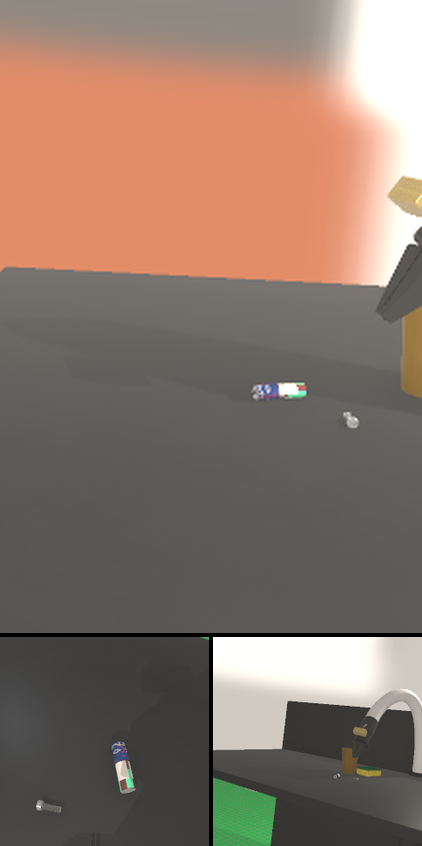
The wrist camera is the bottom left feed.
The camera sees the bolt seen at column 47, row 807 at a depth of 6.6 inches.
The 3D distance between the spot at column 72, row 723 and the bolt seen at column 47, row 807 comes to 4.0 inches.
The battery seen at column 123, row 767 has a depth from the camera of 7.5 inches.
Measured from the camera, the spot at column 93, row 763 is 8.1 inches away.
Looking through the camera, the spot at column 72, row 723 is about 9.1 inches away.
